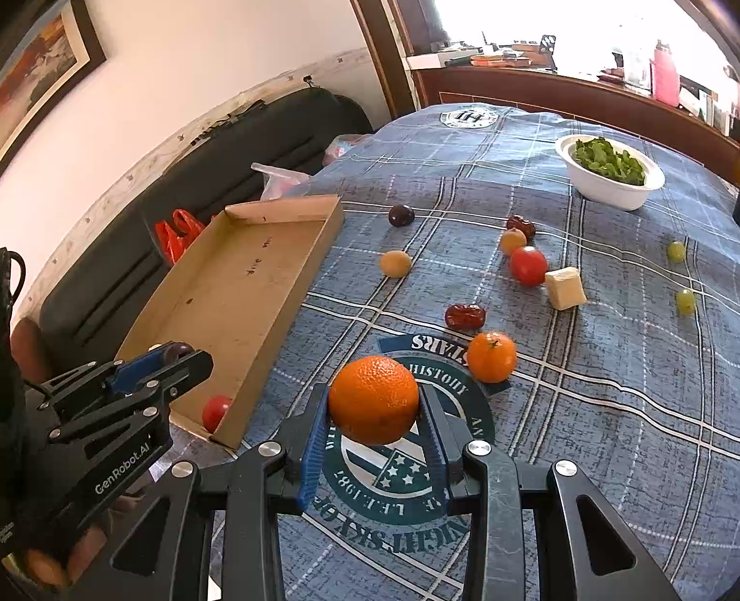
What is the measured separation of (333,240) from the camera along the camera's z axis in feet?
1.122

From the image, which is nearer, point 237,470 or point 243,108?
point 237,470

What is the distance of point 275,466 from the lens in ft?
0.231

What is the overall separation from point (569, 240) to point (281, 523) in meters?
0.342

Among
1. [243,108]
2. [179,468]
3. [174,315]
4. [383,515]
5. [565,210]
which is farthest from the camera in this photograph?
[243,108]

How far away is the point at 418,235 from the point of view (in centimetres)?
31.2

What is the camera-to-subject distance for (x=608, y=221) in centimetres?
23.8

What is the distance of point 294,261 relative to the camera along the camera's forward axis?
0.334 meters

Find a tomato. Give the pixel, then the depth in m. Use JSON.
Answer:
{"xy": [529, 265], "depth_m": 0.216}

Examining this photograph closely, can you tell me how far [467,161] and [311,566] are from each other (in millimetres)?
497

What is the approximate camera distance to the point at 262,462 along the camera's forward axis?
6.9 cm

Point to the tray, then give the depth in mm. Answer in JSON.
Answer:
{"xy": [247, 292], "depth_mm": 317}

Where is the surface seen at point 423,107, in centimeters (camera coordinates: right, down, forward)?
(23.3, -86.1, 111.3)

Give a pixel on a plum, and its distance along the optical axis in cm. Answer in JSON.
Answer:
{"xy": [401, 215], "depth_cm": 32.1}

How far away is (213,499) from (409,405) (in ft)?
0.243

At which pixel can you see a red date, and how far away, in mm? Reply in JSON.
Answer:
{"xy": [464, 315], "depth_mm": 212}

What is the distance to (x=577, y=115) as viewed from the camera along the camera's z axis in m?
0.541

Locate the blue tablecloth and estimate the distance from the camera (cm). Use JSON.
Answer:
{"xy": [606, 418], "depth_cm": 13.8}

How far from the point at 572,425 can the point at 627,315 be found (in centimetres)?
10.9

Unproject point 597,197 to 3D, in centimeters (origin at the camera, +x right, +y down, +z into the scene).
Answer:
(25.7, -12.1, 25.3)

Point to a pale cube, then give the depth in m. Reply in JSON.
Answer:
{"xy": [564, 288], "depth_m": 0.189}

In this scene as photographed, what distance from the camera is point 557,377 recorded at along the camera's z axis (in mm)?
172

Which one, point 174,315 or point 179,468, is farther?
point 174,315
